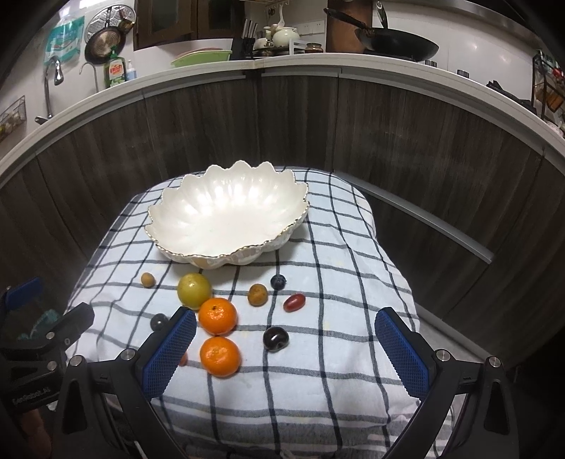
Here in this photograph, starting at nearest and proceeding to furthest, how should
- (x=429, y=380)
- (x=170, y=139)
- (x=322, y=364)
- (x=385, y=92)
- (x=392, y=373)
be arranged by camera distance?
(x=429, y=380)
(x=392, y=373)
(x=322, y=364)
(x=385, y=92)
(x=170, y=139)

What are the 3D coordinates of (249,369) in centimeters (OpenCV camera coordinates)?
(-3.9, 13.8, 20.8)

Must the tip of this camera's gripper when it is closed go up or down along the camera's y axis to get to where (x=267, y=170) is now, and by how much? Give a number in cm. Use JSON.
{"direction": "up", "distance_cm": 18.7}

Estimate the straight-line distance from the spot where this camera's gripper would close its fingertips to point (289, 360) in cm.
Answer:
12.8

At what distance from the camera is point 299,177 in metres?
0.527

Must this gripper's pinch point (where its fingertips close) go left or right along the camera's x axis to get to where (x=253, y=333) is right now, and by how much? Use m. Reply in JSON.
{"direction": "left", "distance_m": 0.039}

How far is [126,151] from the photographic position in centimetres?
50.4

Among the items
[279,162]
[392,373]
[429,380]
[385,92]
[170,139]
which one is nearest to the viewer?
[429,380]

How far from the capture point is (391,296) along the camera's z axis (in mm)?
265

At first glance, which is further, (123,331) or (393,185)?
(393,185)

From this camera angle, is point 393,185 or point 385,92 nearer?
point 385,92

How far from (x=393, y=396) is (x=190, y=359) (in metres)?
0.228

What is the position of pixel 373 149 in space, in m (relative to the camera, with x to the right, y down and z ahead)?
(0.248, -0.266, 0.543)

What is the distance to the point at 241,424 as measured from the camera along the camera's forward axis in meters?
0.159

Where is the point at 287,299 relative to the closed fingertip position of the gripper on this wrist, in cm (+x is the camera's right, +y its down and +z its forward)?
(0.1, 3.5, 13.9)

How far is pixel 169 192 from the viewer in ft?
1.255

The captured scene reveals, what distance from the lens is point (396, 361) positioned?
77mm

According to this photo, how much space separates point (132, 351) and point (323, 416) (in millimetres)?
189

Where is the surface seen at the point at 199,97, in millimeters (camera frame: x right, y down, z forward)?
(-297, -500, 584)

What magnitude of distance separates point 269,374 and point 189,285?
142 millimetres

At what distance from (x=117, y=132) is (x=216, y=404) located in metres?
0.720

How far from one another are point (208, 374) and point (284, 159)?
792 millimetres

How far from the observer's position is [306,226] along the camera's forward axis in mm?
391

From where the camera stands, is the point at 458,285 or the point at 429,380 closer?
the point at 429,380

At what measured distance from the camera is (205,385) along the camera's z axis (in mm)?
190

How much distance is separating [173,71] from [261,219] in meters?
0.573

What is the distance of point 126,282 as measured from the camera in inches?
11.43
